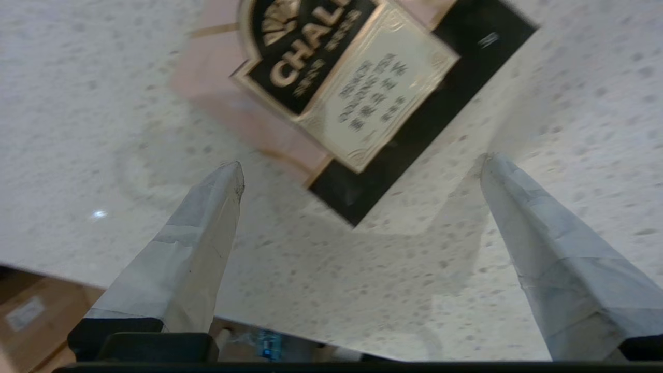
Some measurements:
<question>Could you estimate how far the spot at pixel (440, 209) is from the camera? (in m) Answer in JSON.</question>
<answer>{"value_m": 0.142}</answer>
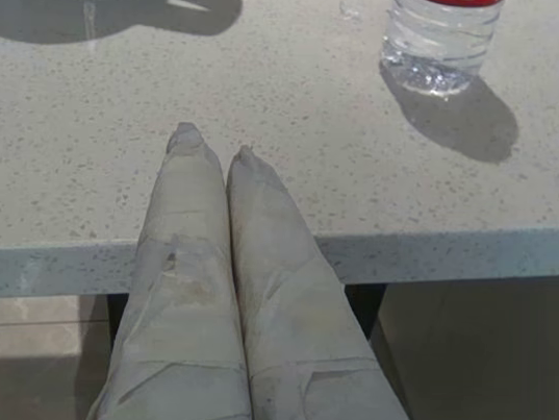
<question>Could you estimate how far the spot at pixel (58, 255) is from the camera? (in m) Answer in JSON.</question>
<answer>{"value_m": 0.323}</answer>
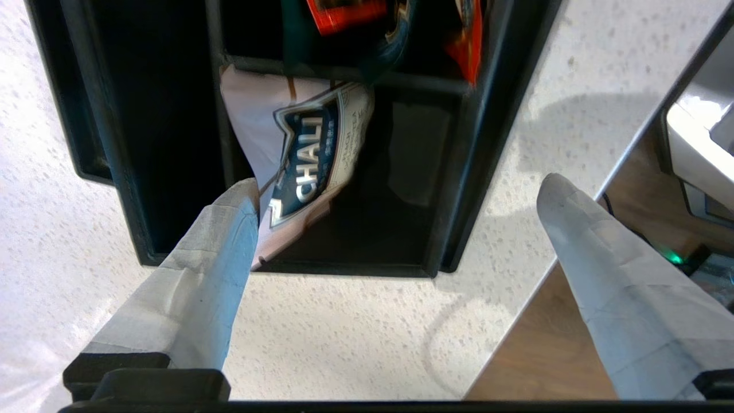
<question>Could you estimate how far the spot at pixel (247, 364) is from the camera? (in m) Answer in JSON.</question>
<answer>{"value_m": 0.335}</answer>
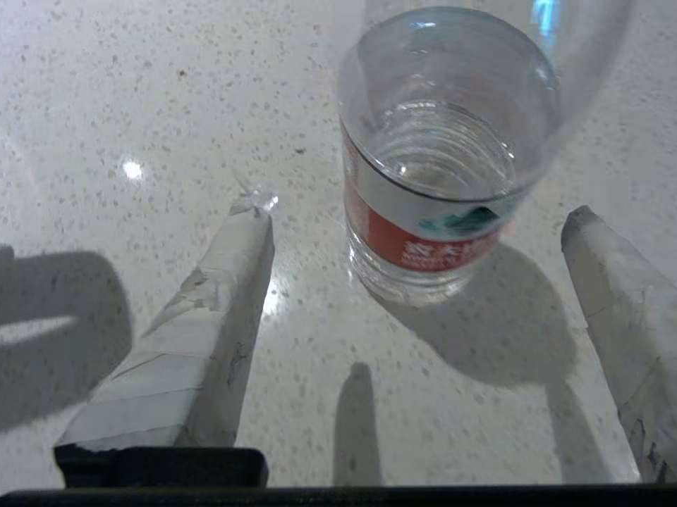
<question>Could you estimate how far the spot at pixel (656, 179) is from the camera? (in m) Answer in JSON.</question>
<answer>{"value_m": 0.239}</answer>
